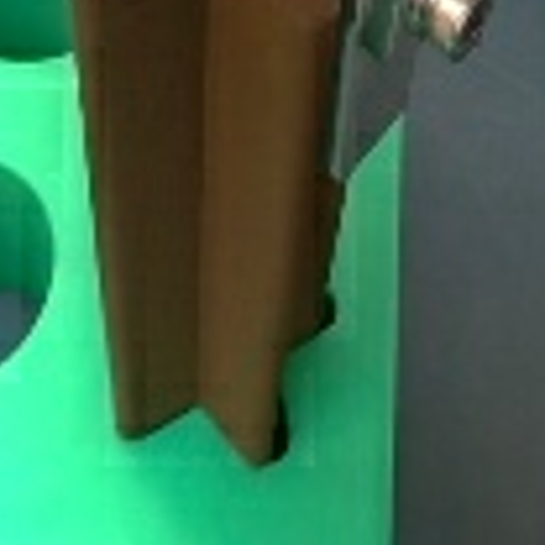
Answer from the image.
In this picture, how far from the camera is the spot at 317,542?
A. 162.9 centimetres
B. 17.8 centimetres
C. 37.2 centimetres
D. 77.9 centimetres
B. 17.8 centimetres
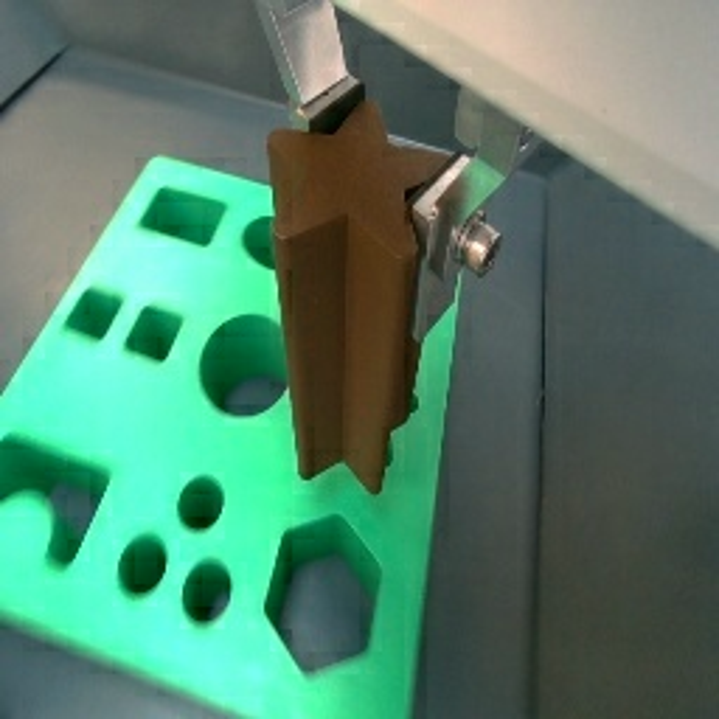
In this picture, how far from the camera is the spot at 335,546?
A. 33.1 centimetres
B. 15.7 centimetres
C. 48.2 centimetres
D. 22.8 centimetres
D. 22.8 centimetres
